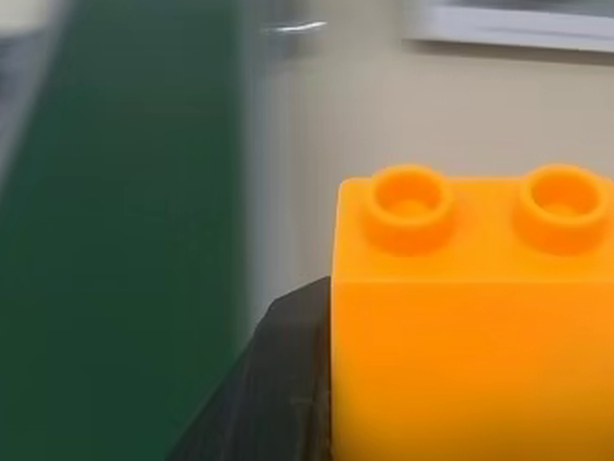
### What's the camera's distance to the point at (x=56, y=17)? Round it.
roughly 33 cm

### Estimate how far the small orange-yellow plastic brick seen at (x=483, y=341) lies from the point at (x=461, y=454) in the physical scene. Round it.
roughly 1 cm

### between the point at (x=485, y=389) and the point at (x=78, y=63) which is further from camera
the point at (x=78, y=63)

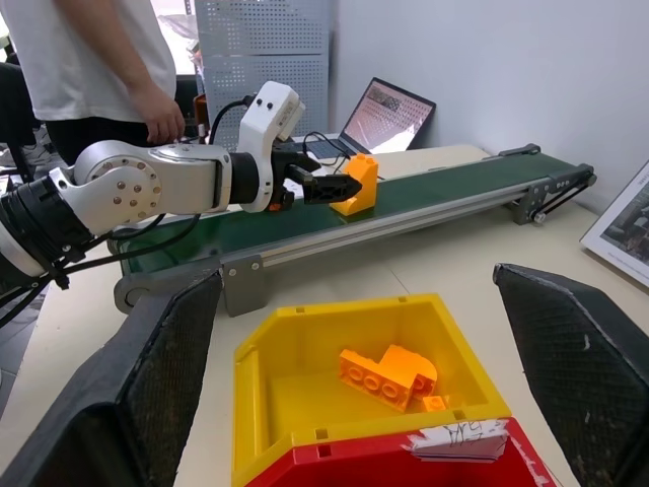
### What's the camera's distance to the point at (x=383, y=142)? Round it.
roughly 111 cm

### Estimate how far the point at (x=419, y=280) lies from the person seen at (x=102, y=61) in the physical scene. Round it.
roughly 80 cm

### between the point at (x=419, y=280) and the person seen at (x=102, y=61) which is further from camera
the person seen at (x=102, y=61)

